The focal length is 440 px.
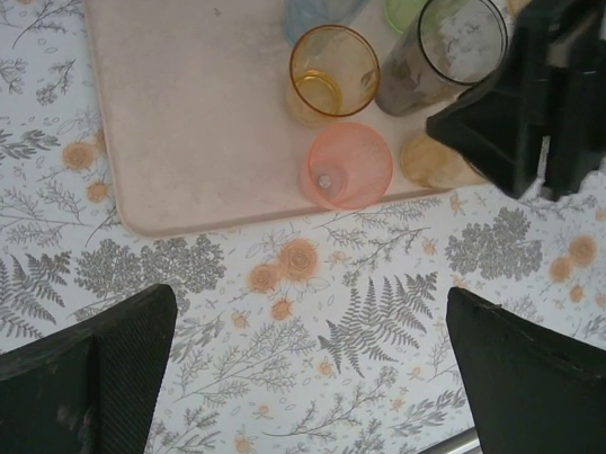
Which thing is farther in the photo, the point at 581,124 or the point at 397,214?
the point at 397,214

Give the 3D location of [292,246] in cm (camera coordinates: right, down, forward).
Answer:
(-1.1, 2.1, 47.6)

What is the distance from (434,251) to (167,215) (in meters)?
0.30

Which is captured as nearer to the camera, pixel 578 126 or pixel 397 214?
pixel 578 126

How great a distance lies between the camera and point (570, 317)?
1.785ft

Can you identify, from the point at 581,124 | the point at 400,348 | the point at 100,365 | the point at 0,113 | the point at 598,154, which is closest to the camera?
the point at 100,365

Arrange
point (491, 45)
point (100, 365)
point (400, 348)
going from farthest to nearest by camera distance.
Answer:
point (400, 348) > point (491, 45) > point (100, 365)

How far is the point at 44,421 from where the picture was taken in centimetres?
7.7

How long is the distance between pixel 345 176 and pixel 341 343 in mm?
183

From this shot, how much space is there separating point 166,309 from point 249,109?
36.2cm

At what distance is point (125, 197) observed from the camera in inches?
17.33

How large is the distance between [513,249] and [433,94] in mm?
241

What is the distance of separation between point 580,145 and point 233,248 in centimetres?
33.8

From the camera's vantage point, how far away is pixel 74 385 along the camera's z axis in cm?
8.7

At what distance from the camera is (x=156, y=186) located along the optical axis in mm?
447

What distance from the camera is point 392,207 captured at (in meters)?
0.50

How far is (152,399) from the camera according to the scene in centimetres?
12.8

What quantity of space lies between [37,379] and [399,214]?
456 millimetres

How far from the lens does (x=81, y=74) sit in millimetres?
440

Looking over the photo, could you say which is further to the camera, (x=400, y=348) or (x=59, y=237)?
(x=400, y=348)

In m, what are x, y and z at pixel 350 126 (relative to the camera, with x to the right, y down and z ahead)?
(0.042, -0.088, 0.391)

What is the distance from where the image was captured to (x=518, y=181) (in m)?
0.23

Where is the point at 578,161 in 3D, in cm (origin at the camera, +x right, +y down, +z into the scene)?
(12.6, -3.0, 20.0)
